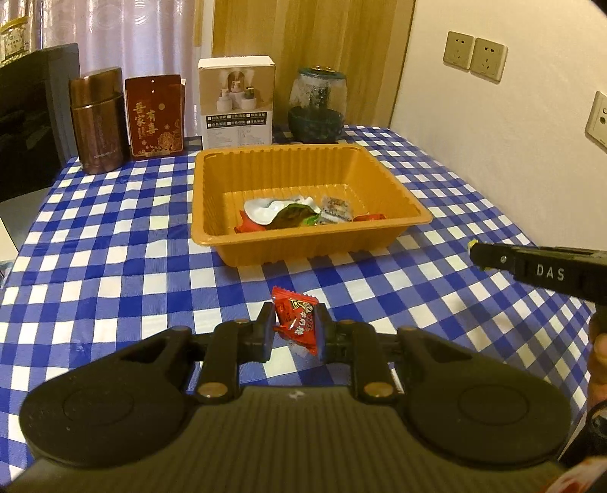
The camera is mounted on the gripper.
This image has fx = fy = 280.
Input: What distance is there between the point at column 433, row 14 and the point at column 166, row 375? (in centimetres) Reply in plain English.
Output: 83.3 centimeters or so.
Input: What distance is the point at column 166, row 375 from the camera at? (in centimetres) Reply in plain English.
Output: 6.2 centimeters.
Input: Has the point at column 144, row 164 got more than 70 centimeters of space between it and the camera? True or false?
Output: False
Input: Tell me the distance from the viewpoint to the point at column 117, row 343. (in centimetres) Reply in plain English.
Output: Approximately 22.0 centimeters.
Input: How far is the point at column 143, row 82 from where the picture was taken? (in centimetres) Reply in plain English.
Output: About 39.2 centimeters.
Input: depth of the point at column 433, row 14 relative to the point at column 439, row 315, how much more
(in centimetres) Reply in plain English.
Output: It's 19.7 centimeters farther away.
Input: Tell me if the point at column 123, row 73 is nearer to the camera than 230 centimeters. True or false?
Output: True
